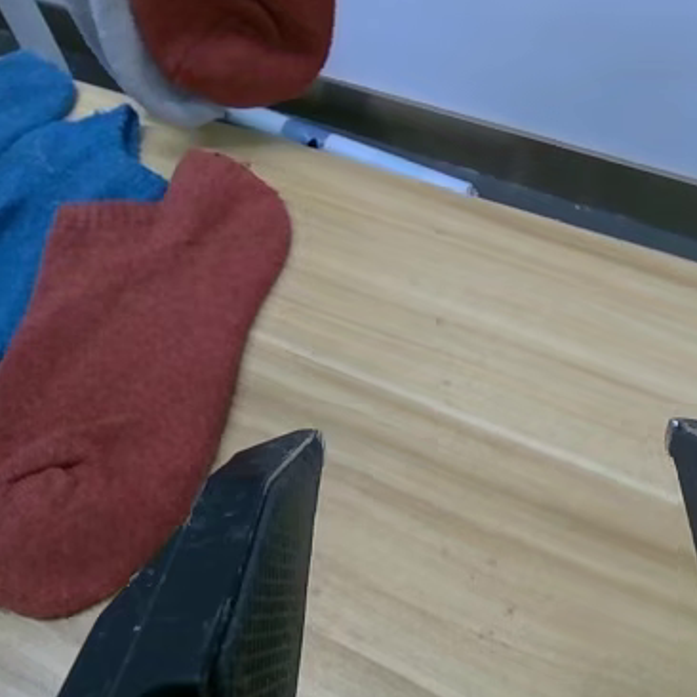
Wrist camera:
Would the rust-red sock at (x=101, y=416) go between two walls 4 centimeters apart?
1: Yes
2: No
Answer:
2
